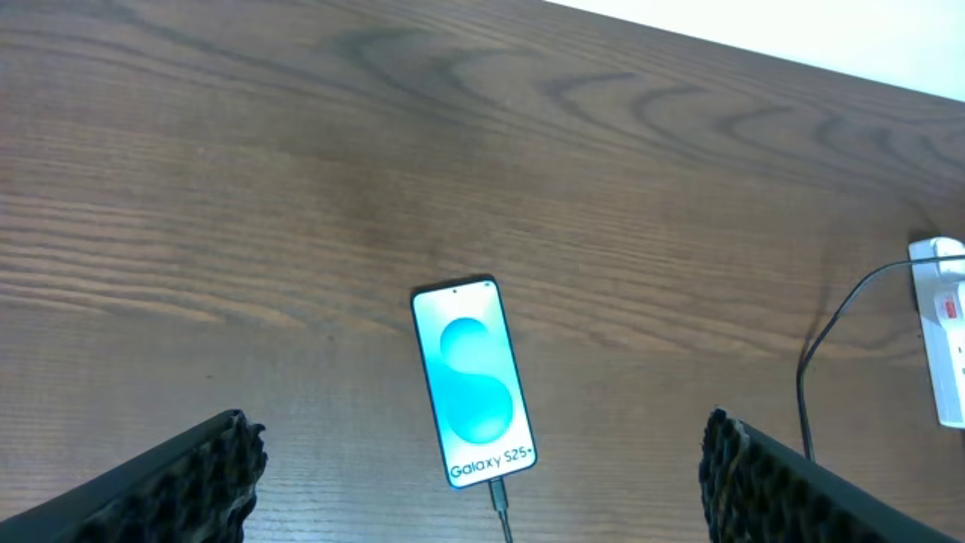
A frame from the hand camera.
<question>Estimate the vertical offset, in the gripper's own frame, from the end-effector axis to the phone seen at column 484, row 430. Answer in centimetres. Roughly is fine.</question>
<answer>21 cm down</answer>
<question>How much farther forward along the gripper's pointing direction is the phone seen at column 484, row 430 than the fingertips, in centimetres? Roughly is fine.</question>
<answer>22 cm</answer>
